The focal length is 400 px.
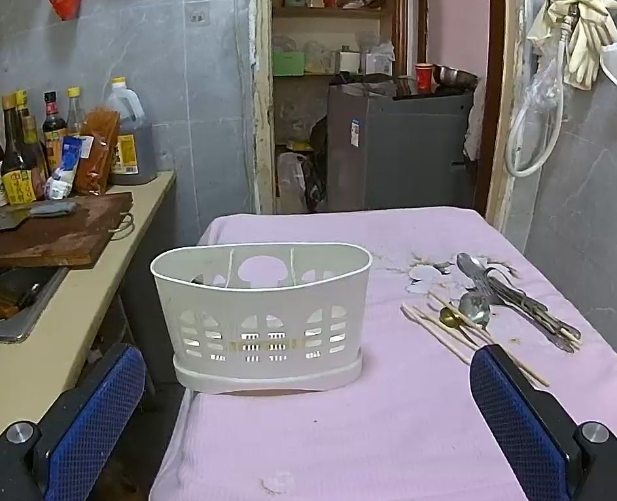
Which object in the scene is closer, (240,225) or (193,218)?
(240,225)

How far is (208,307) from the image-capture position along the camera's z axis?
314 millimetres

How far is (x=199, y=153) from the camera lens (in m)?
0.95

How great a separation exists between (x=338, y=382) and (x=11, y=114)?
0.84 metres

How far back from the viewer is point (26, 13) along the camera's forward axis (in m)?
0.69

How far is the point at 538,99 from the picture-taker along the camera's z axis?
847 mm

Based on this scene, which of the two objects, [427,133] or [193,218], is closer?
[193,218]

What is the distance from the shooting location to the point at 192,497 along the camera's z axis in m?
0.26

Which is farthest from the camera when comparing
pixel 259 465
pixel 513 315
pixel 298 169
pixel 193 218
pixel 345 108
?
pixel 298 169

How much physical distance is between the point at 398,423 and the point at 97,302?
390 mm

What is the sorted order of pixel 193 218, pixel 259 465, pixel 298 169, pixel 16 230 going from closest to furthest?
pixel 259 465, pixel 16 230, pixel 193 218, pixel 298 169

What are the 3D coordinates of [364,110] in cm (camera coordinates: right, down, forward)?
(19.5, -48.0, 132.2)

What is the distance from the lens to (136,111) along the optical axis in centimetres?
80.6

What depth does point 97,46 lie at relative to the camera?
77.7cm

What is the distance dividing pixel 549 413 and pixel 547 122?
1157 mm

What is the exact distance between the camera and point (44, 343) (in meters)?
0.39

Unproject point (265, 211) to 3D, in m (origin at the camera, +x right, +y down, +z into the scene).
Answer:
(-0.114, -0.102, 1.058)

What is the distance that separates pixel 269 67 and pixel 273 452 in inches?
33.88

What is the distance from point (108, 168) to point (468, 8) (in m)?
1.50

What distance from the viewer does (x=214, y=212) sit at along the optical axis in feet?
3.37

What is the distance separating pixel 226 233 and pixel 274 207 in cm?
45.7

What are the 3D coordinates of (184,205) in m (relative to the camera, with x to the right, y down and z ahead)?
(-0.319, -0.114, 1.003)

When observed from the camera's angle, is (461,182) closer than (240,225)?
No
